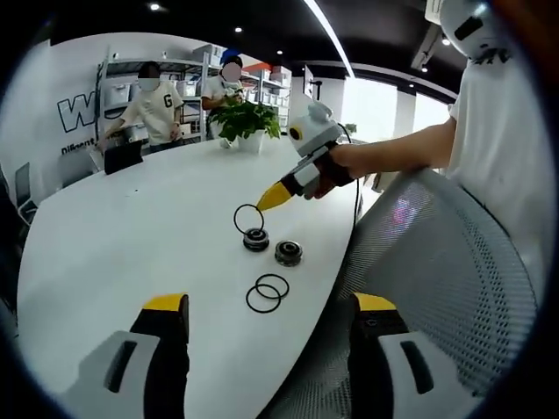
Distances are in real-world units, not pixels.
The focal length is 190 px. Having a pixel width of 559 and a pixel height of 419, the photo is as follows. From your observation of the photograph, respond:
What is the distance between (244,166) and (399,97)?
20.306 ft

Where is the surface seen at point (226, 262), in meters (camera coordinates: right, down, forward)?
(-0.079, 0.079, 0.263)

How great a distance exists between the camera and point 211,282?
0.740 ft

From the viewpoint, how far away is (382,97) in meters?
4.355

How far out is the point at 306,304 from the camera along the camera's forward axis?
0.211 metres

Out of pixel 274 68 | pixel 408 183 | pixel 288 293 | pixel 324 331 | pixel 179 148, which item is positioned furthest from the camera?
pixel 274 68

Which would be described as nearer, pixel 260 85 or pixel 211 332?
pixel 211 332

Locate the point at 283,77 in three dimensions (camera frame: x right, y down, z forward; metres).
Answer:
(0.137, -3.561, 4.098)

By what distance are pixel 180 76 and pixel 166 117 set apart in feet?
5.912

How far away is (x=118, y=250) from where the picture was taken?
0.236 metres

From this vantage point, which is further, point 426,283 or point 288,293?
point 288,293

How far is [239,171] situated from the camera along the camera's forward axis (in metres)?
0.652

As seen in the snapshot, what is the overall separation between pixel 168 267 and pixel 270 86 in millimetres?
5031

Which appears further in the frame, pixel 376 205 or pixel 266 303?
pixel 376 205

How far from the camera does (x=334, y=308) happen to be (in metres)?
0.225

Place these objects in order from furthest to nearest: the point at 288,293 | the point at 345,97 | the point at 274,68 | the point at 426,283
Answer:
the point at 345,97 > the point at 274,68 > the point at 288,293 > the point at 426,283

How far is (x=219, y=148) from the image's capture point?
41.06 inches

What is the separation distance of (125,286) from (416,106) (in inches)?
267.34

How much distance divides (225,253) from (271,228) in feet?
0.347

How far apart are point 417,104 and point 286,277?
6614 millimetres

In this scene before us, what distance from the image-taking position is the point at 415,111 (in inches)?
158.31

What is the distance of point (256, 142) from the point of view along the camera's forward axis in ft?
3.096

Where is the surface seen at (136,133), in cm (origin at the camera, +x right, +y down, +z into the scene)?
(-178.2, -97.1, 166.2)
